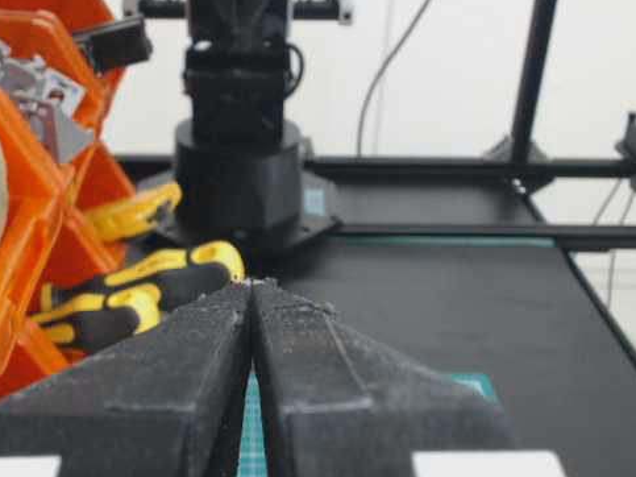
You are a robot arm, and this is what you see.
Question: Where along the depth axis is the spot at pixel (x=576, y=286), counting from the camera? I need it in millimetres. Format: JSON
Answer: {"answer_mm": 760}

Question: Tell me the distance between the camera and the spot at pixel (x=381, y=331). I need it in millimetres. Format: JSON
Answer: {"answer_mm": 679}

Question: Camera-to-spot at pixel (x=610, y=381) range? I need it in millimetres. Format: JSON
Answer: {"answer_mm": 636}

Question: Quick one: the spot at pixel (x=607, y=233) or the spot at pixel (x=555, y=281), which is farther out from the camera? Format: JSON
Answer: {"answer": "spot at pixel (x=607, y=233)"}

